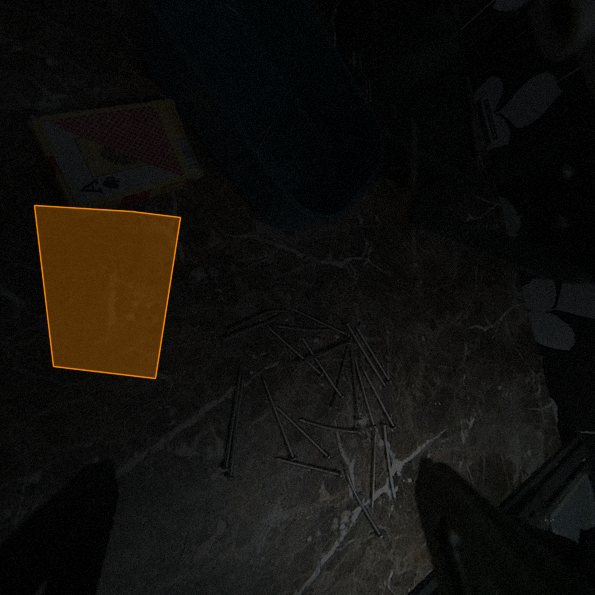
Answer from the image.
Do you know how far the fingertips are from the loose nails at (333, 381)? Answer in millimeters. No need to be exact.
261 mm
